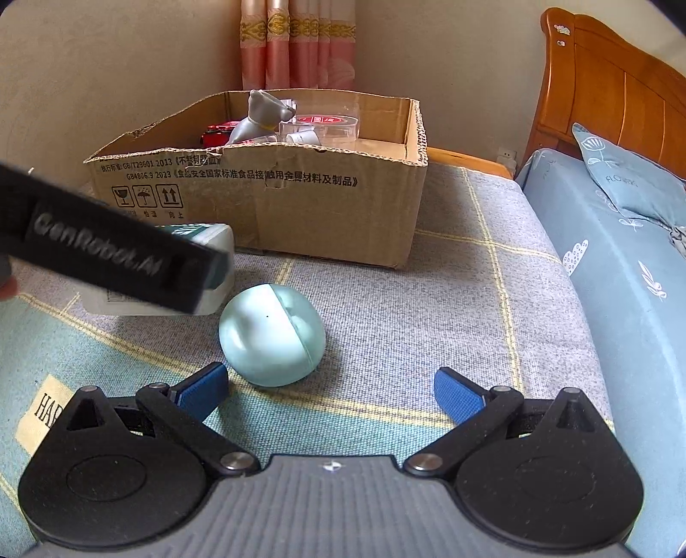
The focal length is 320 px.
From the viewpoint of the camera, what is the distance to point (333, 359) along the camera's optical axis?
0.161 m

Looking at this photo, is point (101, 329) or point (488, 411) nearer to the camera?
point (488, 411)

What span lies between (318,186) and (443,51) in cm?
122.6

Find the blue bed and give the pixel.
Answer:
(622, 265)

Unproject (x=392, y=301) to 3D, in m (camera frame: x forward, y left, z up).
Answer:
(0.191, -0.035, -0.003)

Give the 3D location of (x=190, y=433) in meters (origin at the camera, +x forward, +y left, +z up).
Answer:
(0.065, 0.034, -0.032)

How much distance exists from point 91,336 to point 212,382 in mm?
116

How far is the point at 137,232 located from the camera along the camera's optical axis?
0.205ft

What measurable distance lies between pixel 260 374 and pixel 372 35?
4.353ft

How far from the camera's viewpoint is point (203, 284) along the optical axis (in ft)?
0.256

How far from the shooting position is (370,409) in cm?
14.2

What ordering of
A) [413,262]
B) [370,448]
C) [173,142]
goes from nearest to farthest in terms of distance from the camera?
1. [370,448]
2. [413,262]
3. [173,142]

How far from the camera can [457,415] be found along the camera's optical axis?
110mm

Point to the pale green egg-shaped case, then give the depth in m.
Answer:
[272,335], 0.142 m

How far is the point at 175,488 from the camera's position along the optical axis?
0.045m

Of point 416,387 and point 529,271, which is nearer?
point 416,387

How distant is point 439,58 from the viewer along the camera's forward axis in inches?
36.85

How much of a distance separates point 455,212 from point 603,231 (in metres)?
0.545

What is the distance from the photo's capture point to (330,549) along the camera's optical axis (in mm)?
36
